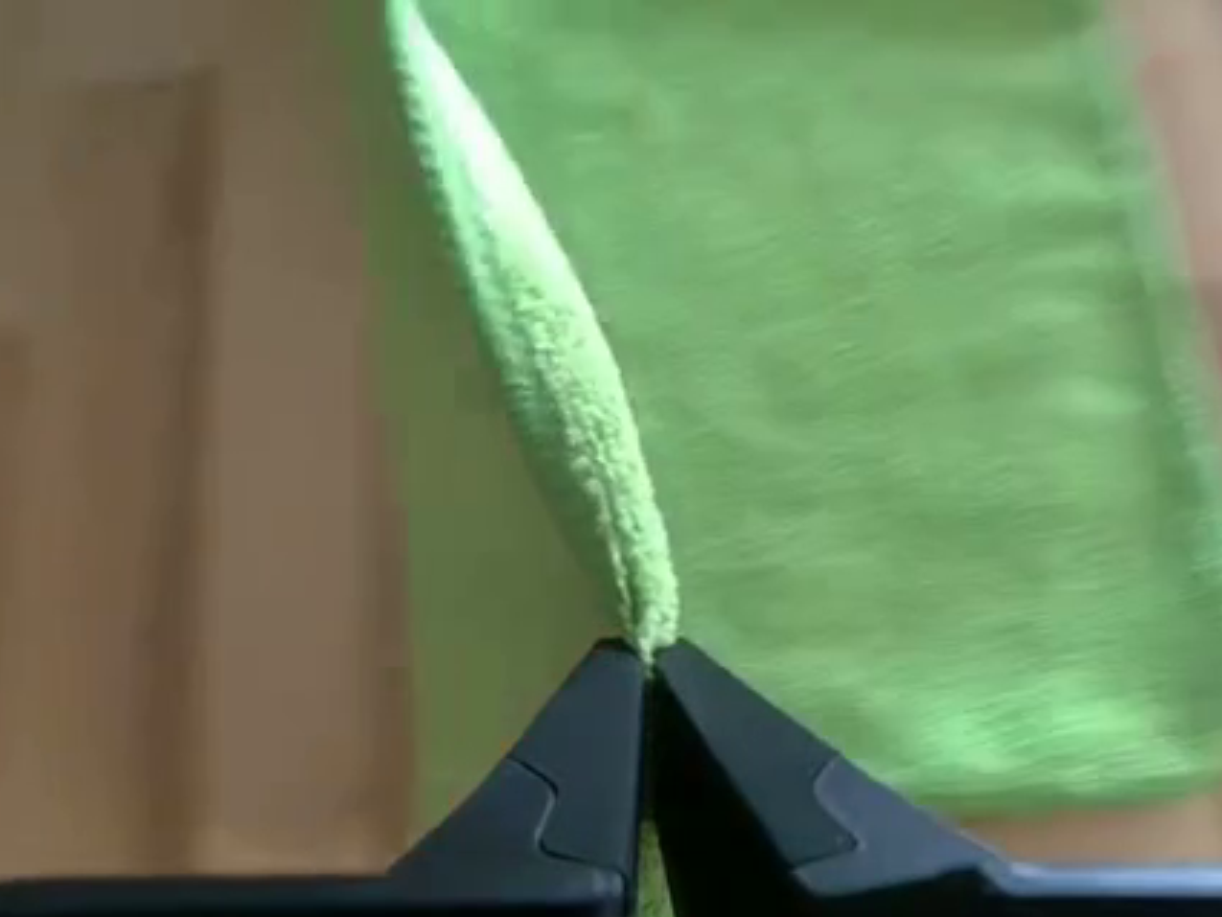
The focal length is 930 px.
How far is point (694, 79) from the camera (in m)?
0.238
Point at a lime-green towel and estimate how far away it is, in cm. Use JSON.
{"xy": [812, 432], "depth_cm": 21.5}
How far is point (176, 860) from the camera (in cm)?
19.4
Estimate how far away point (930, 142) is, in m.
0.234
